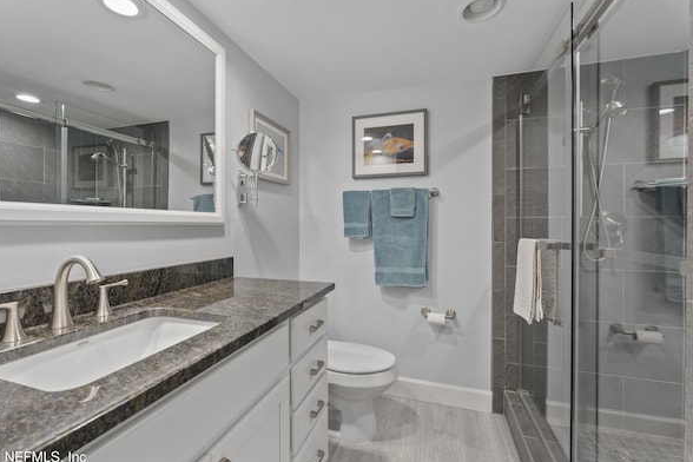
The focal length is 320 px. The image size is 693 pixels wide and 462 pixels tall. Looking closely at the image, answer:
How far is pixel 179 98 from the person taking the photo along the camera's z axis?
1320 millimetres

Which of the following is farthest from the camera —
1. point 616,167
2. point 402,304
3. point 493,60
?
point 402,304

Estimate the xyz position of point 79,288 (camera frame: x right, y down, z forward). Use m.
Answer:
(-0.81, 0.17, 0.94)

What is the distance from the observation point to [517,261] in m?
1.85

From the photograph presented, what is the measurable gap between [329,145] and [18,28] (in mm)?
1726

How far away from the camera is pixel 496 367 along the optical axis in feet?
6.82

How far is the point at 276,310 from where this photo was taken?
102 cm

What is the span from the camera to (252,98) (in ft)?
5.96

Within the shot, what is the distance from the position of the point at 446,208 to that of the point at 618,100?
3.37ft

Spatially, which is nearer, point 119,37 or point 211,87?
point 119,37

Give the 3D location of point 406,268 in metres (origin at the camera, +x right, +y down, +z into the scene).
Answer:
(0.39, 0.25, 2.14)

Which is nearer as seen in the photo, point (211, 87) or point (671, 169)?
point (671, 169)

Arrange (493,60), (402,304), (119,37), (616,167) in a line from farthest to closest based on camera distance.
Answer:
(402,304)
(493,60)
(616,167)
(119,37)

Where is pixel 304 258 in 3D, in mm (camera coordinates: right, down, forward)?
(-326, 212, 2454)

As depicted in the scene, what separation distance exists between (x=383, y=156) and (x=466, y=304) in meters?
1.14

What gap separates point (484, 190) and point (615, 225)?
0.83 m

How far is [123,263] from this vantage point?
1.10 meters

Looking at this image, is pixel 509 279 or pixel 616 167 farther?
pixel 509 279

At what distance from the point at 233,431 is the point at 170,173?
0.98 metres

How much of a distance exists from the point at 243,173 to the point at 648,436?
205cm

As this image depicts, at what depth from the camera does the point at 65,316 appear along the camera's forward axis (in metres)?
0.84

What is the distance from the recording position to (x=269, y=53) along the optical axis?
1.77 metres

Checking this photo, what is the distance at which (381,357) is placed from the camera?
6.30 feet
